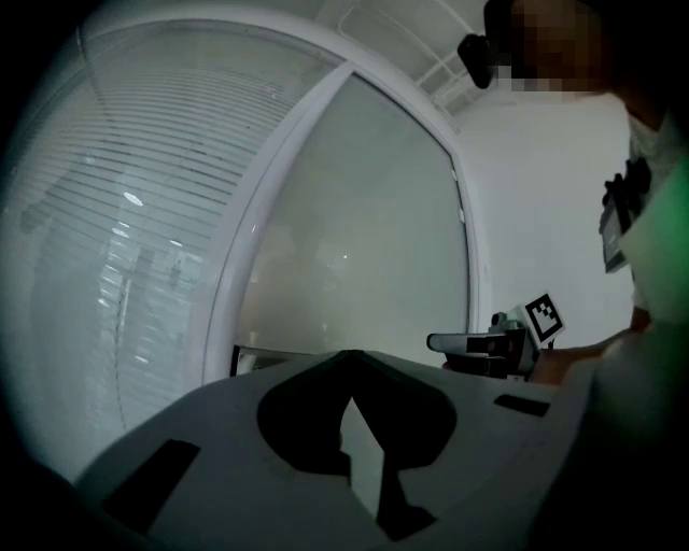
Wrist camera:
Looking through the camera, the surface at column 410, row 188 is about 0.533 metres away.
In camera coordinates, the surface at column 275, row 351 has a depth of 0.259 metres.
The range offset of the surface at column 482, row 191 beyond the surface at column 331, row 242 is 0.544 metres.
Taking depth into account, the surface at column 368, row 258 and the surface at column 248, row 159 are 0.330 metres apart.
